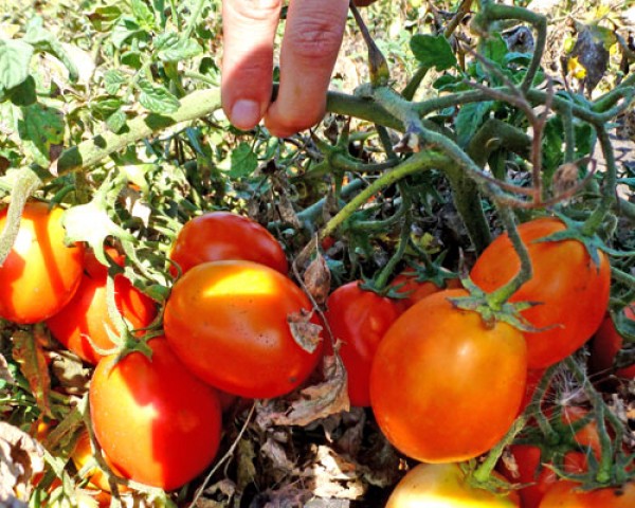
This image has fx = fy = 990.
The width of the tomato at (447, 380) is 0.049 m.
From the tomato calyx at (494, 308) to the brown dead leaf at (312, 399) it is 0.082 m.
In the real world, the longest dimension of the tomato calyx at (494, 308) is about 0.035 m.
